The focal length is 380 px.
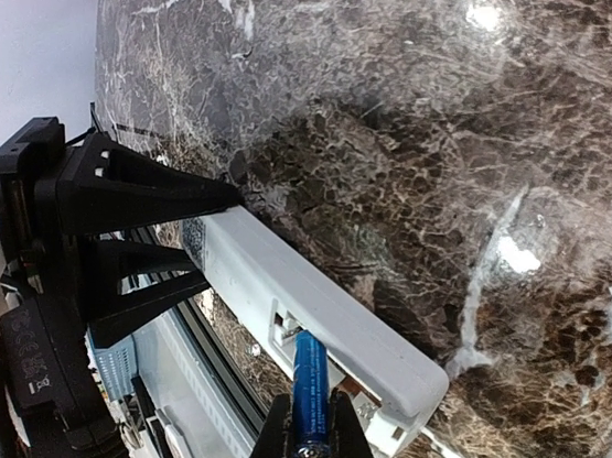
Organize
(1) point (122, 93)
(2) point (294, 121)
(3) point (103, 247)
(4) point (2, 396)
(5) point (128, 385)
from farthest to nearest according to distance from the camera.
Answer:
(5) point (128, 385) > (1) point (122, 93) > (3) point (103, 247) > (2) point (294, 121) > (4) point (2, 396)

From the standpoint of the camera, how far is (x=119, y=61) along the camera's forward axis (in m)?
0.34

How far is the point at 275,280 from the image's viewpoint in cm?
12.7

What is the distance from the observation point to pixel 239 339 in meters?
0.21

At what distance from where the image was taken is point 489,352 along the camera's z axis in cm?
8.7

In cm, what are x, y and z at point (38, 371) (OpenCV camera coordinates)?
(-6.5, 3.5, 7.2)

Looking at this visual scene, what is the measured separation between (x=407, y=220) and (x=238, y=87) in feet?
0.33

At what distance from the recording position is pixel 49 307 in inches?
3.51

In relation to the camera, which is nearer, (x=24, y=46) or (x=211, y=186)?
(x=211, y=186)

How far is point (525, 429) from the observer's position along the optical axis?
8.0 centimetres

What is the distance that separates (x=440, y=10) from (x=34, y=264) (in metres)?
0.16

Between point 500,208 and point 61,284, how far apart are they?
0.490 feet

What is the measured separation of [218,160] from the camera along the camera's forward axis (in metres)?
0.18

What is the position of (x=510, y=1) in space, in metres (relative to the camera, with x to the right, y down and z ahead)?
(0.044, -0.049, 0.063)

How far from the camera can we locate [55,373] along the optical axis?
0.07 meters

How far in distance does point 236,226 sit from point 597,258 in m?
0.13

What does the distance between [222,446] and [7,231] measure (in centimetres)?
28.8

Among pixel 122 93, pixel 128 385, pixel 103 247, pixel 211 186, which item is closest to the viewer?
pixel 211 186

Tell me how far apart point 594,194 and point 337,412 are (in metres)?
0.07

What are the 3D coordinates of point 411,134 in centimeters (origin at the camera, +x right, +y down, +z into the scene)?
(2.7, -2.4, 9.3)

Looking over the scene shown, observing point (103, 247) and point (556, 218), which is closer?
point (556, 218)

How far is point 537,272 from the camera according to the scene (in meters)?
0.07

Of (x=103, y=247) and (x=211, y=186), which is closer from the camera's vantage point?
(x=211, y=186)
